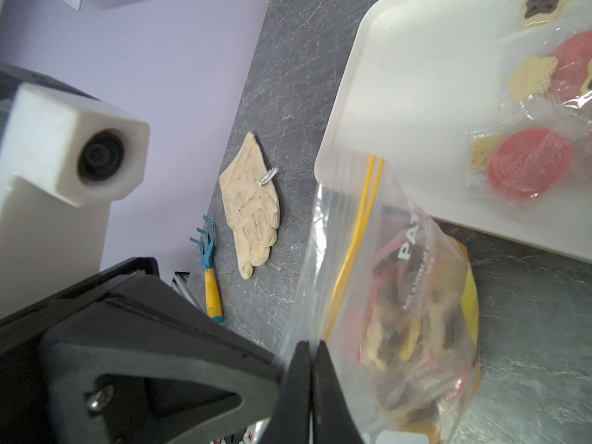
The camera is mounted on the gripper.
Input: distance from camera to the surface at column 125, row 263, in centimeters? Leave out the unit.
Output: 12.3
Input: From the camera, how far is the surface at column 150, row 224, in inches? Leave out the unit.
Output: 23.1
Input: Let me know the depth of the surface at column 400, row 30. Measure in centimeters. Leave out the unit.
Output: 28.7
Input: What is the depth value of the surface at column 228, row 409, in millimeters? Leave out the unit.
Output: 90
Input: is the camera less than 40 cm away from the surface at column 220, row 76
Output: no
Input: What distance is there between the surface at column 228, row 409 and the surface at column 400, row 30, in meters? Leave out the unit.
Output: 0.370
